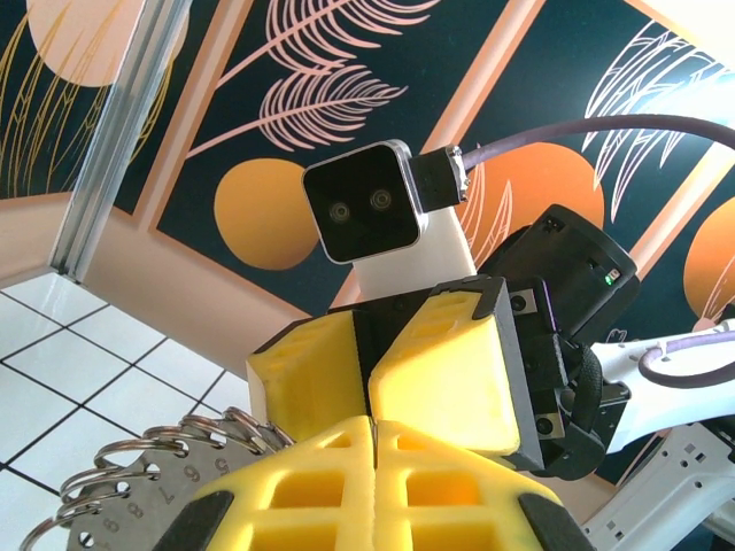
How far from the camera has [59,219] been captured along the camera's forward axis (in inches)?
27.18

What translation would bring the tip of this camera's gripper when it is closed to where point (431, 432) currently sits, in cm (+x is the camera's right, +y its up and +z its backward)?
(1.3, 0.0, -0.8)

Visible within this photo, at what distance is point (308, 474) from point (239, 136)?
0.686 metres

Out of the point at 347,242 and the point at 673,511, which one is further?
the point at 673,511

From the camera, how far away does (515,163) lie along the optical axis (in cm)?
66.4

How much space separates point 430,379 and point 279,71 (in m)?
0.654

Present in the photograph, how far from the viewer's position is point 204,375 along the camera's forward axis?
65.9 cm

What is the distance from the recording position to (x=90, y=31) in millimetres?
552

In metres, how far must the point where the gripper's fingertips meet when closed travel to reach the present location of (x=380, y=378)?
0.014

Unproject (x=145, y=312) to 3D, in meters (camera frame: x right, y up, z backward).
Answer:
(-0.372, -0.059, -0.764)

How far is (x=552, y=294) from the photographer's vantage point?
0.229 meters

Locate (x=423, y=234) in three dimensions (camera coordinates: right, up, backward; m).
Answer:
(0.024, 0.018, -0.188)

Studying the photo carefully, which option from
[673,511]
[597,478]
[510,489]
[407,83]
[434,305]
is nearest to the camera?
[510,489]

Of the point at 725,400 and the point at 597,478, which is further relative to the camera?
the point at 597,478

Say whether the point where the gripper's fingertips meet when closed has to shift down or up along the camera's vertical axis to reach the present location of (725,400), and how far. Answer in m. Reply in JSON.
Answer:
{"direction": "down", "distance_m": 0.051}

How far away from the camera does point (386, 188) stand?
0.176 meters

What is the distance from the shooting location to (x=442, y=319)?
126mm

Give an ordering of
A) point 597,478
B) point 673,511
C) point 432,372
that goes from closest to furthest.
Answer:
point 432,372 → point 673,511 → point 597,478

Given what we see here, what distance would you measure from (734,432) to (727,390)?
0.368 ft

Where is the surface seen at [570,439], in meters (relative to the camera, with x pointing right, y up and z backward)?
(0.115, -0.091, -0.254)

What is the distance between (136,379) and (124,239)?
0.273 metres

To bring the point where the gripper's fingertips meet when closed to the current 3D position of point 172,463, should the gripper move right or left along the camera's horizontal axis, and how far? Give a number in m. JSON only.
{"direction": "left", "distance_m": 0.046}

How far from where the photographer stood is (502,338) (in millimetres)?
118

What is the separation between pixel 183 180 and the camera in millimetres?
711

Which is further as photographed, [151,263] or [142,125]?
[151,263]

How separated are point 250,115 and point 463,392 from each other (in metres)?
0.660

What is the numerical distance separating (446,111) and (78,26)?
475 millimetres
